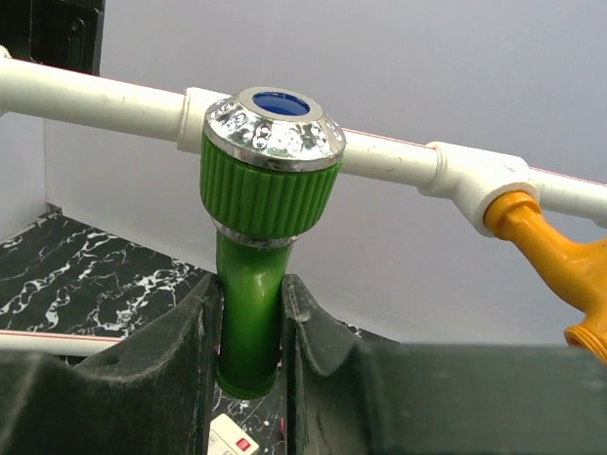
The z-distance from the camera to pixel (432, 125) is 60.8 cm.
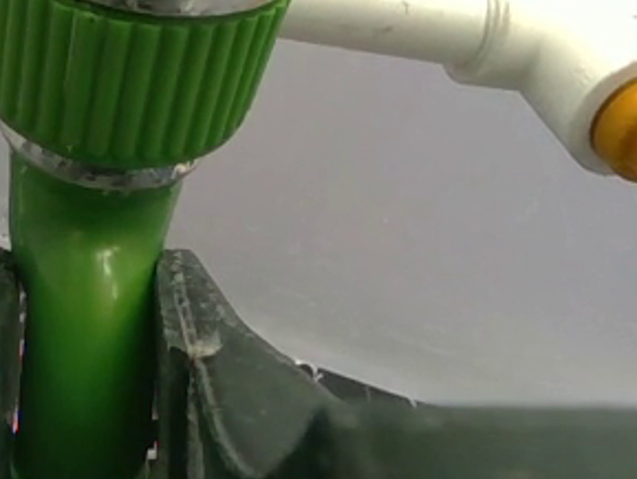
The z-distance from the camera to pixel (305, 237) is 73.1 cm.
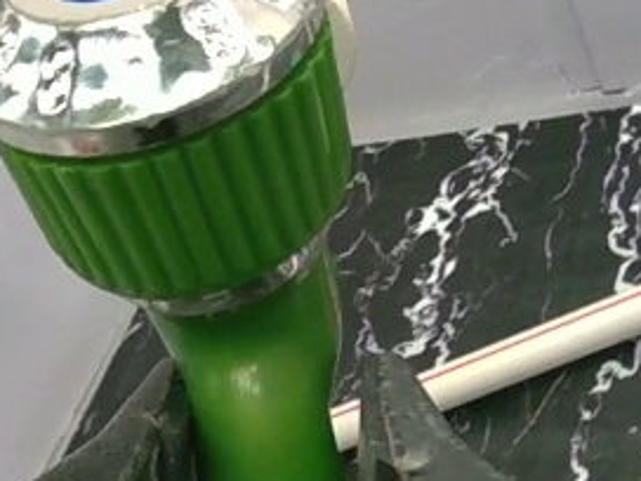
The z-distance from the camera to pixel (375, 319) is 67.8 cm.
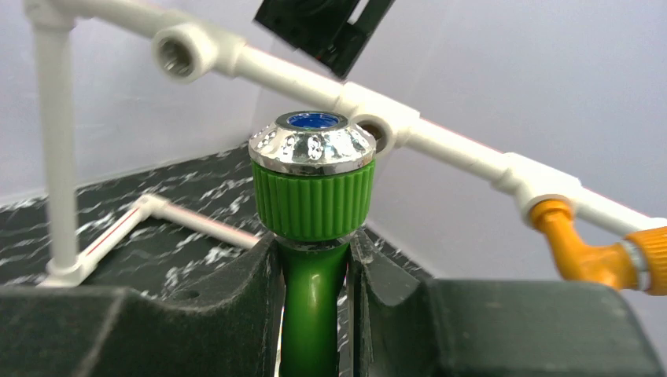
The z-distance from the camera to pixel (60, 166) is 34.6 cm.
